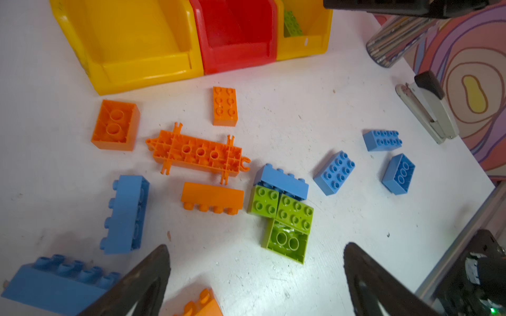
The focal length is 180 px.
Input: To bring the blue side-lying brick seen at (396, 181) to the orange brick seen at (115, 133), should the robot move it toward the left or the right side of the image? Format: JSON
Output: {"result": "left"}
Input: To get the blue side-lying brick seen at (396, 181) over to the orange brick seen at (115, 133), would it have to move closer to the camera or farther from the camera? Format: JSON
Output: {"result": "closer"}
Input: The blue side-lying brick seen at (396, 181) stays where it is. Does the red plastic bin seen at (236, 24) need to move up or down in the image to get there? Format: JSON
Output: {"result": "down"}
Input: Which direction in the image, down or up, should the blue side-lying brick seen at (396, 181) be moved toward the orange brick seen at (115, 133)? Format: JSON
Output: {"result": "up"}
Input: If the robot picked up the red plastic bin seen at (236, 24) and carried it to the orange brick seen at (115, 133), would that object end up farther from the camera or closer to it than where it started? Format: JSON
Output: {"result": "closer"}
